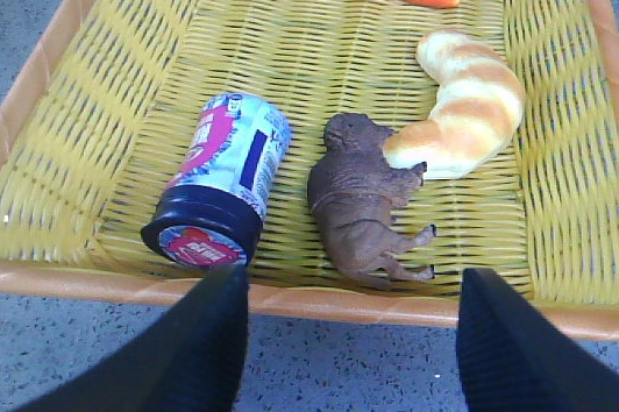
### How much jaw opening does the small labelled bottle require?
4.2 cm wide.

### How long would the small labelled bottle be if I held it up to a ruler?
8.7 cm.

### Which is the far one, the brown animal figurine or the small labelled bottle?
The brown animal figurine is the more distant one.

